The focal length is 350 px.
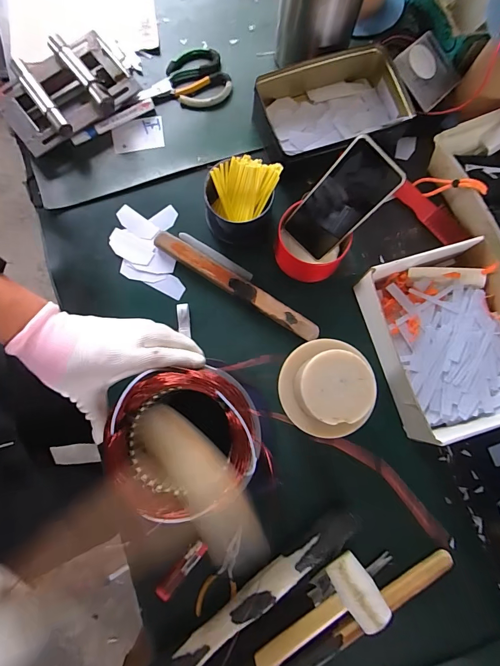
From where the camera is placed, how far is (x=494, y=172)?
1.868ft

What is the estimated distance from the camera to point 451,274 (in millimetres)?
507

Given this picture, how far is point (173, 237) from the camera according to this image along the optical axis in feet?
1.754

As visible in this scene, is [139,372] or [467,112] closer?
[139,372]

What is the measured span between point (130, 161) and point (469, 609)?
2.695 feet

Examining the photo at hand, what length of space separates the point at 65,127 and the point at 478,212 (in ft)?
2.081

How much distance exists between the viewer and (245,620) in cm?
42.8

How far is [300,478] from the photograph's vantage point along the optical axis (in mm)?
473

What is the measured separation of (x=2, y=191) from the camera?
54.59 inches

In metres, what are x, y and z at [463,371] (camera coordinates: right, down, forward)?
(0.294, 0.053, 0.484)

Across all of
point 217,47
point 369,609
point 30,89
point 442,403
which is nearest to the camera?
point 369,609

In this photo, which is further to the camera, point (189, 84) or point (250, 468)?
point (189, 84)

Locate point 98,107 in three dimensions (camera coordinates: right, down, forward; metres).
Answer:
(-0.235, -0.350, 0.545)

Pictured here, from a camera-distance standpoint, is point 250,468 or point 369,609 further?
point 369,609

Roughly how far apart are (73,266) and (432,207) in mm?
573

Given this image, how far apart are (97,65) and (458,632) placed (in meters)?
0.996

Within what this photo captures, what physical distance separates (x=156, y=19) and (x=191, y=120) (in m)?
0.212

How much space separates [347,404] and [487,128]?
52.0cm

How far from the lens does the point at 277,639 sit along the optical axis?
0.441m

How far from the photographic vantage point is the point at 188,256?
52.8 cm

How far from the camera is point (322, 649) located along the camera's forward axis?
0.449 meters

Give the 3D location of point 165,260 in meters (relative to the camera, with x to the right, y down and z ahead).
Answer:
(-0.132, -0.113, 0.546)

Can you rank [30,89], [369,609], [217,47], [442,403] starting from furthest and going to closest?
[217,47]
[30,89]
[442,403]
[369,609]
